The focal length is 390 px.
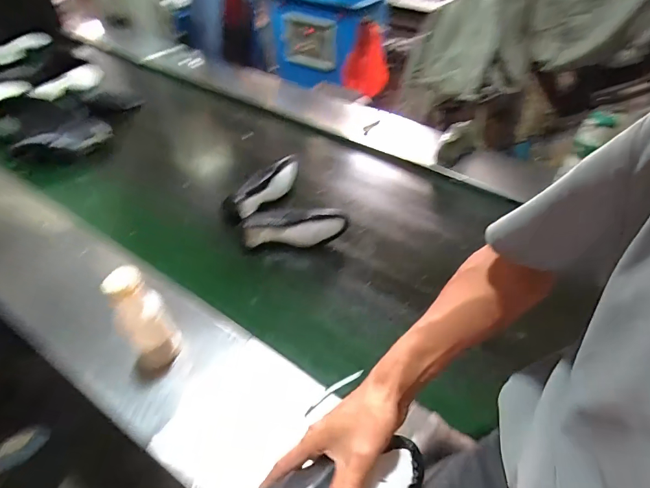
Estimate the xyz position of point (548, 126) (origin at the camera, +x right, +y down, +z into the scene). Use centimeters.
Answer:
(78.8, -41.5, 131.8)

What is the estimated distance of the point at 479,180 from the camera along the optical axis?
114.1 cm

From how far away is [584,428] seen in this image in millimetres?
284

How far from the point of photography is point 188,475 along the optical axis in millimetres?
557

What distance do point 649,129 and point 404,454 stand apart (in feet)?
1.158

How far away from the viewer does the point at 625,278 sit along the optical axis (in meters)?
0.253

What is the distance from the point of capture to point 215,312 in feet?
2.509

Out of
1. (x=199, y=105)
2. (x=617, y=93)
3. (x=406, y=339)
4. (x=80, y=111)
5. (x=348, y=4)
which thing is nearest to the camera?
(x=406, y=339)

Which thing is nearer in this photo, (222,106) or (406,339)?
(406,339)

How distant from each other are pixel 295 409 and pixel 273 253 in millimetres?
395

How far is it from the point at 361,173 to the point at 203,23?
138.0 centimetres

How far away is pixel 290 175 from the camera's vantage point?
1051mm

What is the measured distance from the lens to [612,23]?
1.143 metres

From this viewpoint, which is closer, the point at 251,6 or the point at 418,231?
the point at 418,231

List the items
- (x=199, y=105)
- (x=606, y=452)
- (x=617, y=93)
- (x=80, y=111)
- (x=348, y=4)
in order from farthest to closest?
(x=348, y=4) > (x=199, y=105) > (x=80, y=111) > (x=617, y=93) > (x=606, y=452)

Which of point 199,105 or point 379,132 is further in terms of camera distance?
point 199,105

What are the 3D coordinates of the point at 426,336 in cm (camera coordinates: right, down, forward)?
(10.7, 9.6, 39.5)

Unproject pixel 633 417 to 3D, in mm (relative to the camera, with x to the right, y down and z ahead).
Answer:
(202, 114, 239)

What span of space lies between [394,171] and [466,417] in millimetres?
722

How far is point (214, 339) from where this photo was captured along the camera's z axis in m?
0.732

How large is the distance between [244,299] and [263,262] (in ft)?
0.385

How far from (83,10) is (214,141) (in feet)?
4.399

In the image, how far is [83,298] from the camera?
2.859 ft
